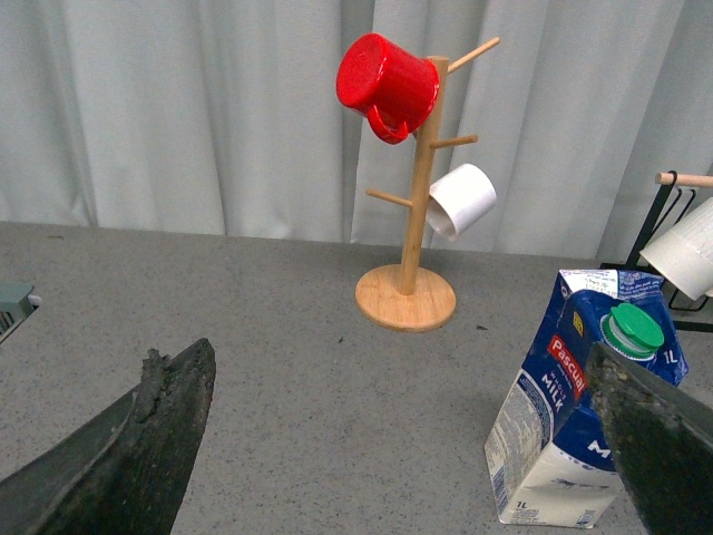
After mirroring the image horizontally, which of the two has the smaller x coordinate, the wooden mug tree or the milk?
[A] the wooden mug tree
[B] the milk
[B] the milk
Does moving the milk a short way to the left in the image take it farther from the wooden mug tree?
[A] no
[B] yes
[A] no
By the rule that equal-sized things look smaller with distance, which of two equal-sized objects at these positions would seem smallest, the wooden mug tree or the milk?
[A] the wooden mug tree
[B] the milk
[A] the wooden mug tree
